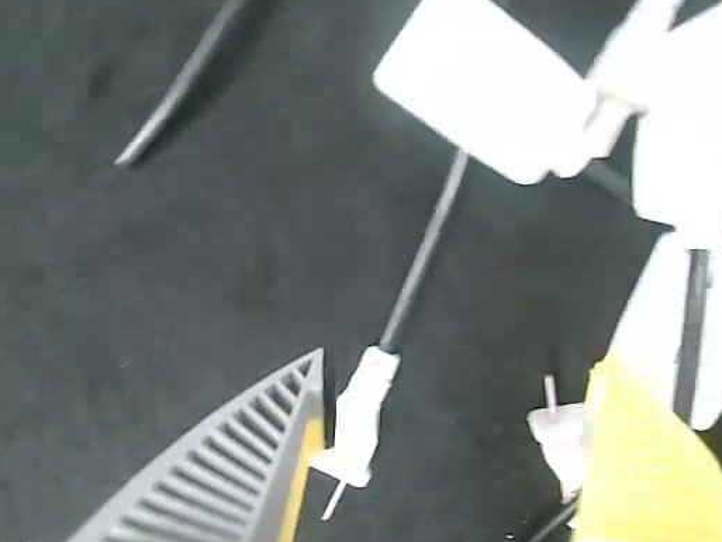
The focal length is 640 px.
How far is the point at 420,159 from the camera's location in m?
0.180

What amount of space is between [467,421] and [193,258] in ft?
0.313

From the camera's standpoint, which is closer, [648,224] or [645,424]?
[645,424]

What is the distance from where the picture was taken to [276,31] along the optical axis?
0.576 feet

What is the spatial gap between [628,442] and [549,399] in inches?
3.72

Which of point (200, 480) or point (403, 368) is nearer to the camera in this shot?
point (200, 480)

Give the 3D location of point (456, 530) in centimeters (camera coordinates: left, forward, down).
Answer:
(-3.0, 20.0, 8.1)

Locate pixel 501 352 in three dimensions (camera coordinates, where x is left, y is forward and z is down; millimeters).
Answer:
(-42, 189, 24)

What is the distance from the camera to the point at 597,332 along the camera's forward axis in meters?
0.186

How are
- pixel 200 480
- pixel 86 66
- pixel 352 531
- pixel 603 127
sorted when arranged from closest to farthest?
pixel 200 480, pixel 603 127, pixel 86 66, pixel 352 531

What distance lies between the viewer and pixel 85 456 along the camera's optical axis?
0.203 metres

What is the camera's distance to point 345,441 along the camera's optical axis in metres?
0.186

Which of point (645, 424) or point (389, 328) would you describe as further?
point (389, 328)

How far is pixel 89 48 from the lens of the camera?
17.9 centimetres

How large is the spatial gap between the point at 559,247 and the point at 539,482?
2.85 inches

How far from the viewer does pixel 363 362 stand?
190 millimetres

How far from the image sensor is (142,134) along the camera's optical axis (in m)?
0.182

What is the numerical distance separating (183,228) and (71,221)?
0.109 feet

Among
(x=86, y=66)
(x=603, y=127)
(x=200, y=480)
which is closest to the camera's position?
(x=200, y=480)

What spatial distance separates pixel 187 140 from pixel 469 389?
110mm

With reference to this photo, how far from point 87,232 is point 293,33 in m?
0.083

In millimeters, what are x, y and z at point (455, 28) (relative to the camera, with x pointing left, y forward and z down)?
(-22, 152, -57)

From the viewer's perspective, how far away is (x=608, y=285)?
0.184 metres
